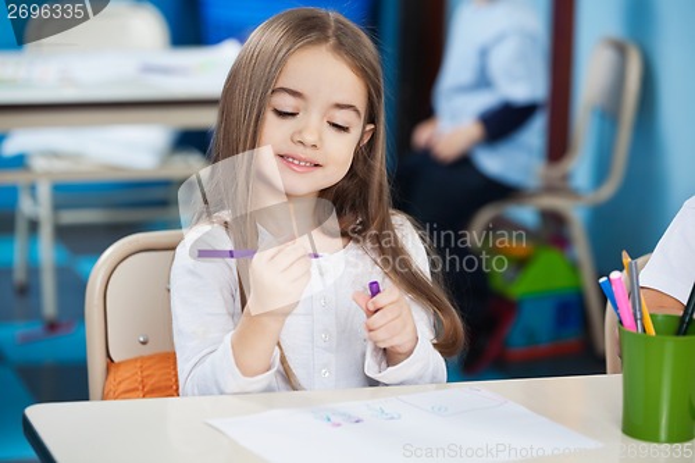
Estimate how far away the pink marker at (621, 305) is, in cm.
155.8
